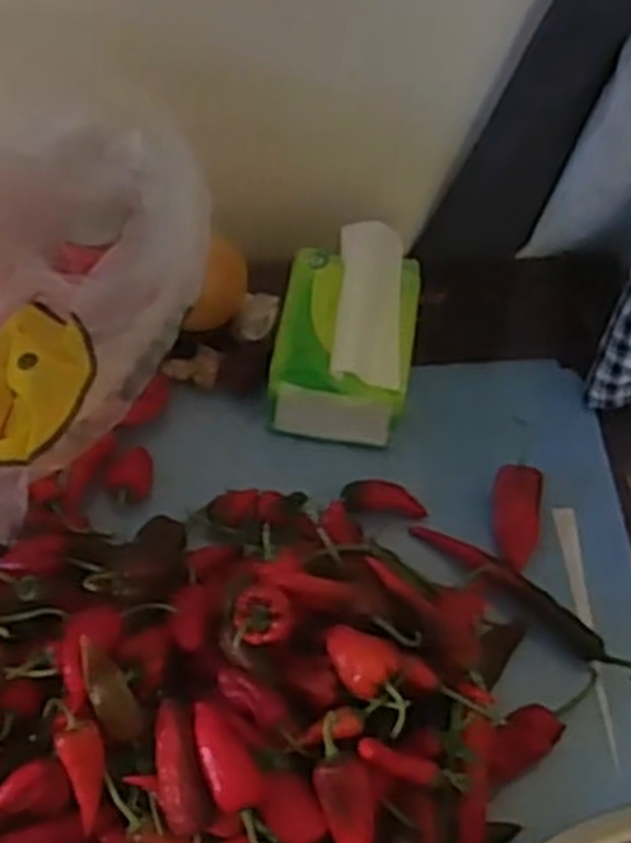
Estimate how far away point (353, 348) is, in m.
0.704
